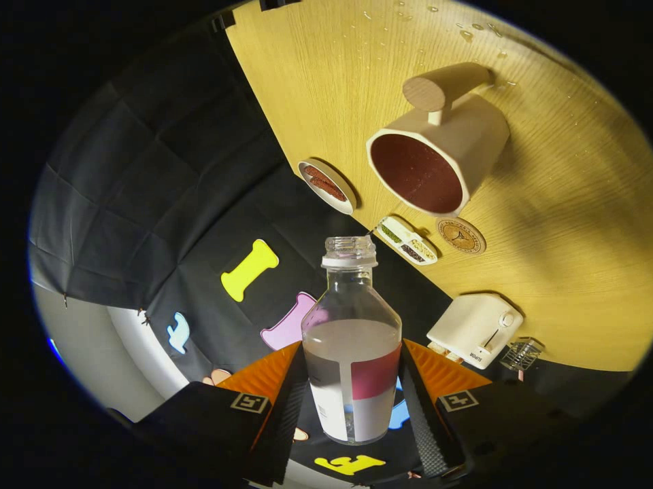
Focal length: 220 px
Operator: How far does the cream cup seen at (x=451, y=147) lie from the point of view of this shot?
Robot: around 88mm
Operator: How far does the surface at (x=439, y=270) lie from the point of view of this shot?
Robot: around 505mm
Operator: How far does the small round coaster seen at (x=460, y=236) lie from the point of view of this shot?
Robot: around 316mm
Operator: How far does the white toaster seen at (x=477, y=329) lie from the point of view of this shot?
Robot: around 320mm
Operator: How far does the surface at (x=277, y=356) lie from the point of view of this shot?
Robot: around 113mm
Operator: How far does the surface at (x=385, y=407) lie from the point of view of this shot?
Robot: around 104mm
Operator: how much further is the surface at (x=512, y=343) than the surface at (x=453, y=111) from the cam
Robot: around 321mm
